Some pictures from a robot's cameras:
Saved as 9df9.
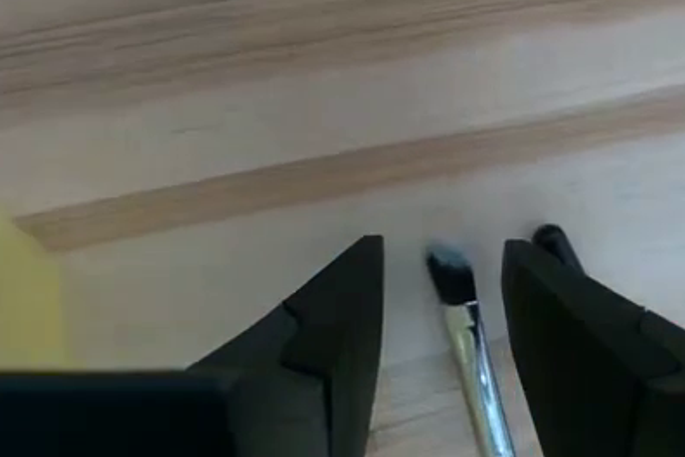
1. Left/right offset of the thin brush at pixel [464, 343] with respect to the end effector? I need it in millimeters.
4 millimeters to the right
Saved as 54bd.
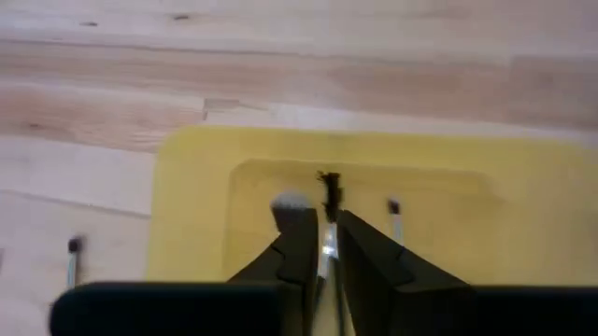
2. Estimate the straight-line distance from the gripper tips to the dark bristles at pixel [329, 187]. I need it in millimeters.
84 millimeters
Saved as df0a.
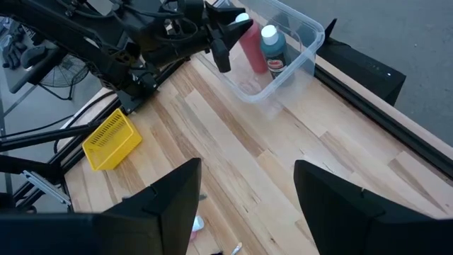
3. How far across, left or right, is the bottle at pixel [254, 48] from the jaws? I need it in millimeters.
46 millimeters to the right
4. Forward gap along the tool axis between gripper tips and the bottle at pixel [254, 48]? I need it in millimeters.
419 millimeters
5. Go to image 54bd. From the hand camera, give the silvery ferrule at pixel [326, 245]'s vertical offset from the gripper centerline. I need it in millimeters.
54 millimeters down
